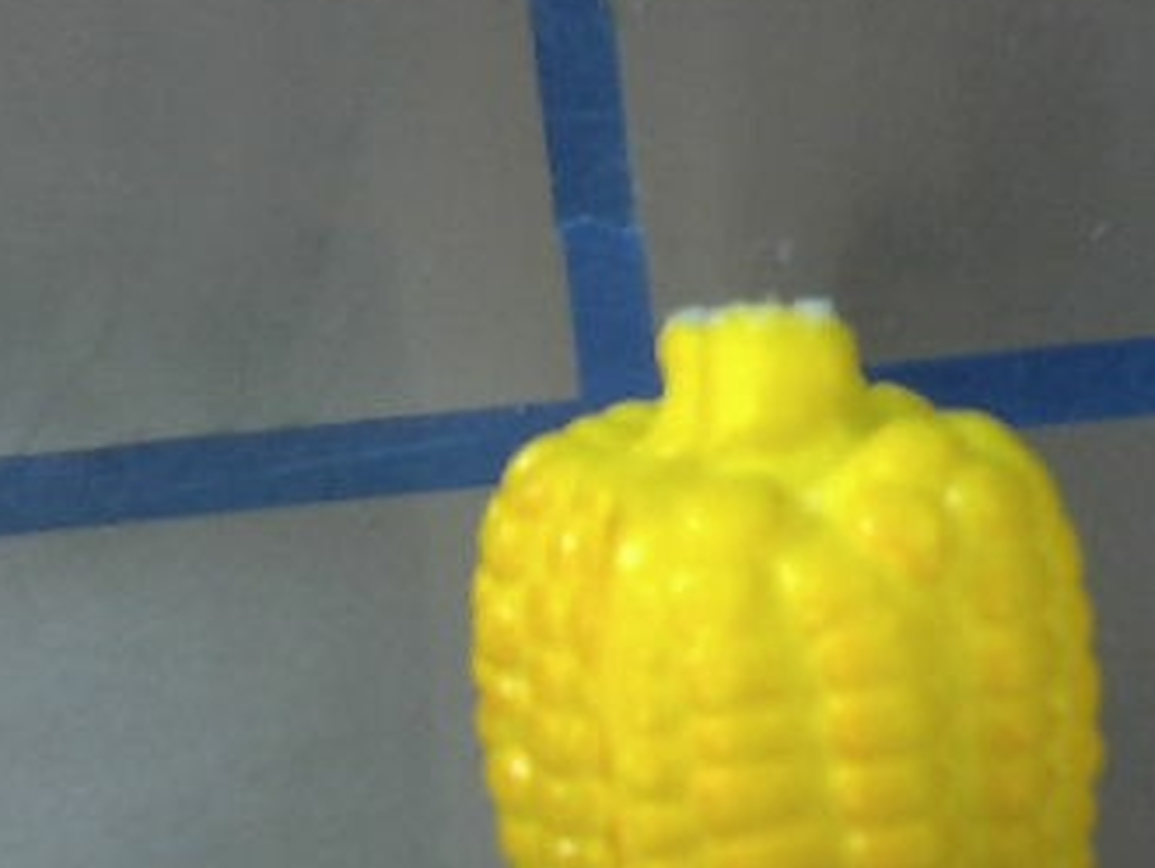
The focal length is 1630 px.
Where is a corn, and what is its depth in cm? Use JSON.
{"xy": [789, 677], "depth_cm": 11.7}
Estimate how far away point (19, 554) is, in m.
0.20
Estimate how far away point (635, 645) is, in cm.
11.9
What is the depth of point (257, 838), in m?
0.21
